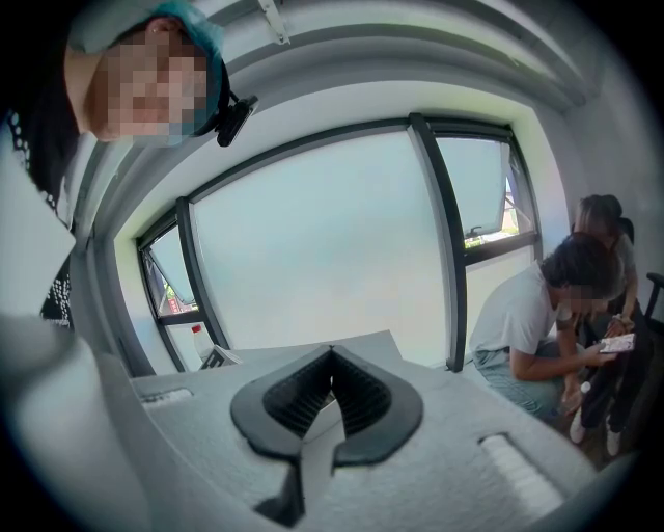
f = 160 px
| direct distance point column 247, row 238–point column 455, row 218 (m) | 1.249 |
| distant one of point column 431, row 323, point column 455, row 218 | point column 431, row 323 |
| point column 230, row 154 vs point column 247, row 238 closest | point column 230, row 154 |
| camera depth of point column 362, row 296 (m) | 0.915 |
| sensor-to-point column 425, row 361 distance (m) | 0.947 |
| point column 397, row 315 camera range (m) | 0.914 |
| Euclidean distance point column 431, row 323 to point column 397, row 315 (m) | 0.255 |
